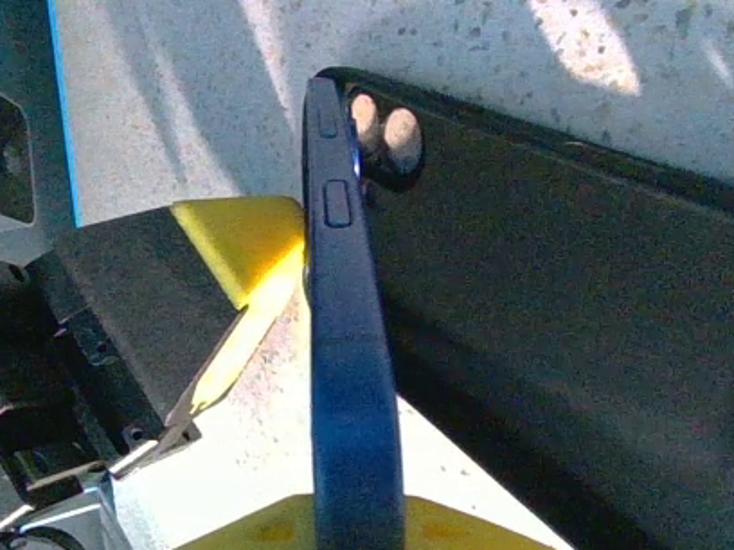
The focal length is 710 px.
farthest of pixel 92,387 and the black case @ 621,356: Pixel 92,387.
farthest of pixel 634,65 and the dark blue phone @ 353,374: Pixel 634,65.
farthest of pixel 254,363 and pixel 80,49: Pixel 80,49.
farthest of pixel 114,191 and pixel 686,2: Pixel 114,191.
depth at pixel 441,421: 172 mm.
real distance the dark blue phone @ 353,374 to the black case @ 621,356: 75 mm.
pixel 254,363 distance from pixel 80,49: 297 mm.
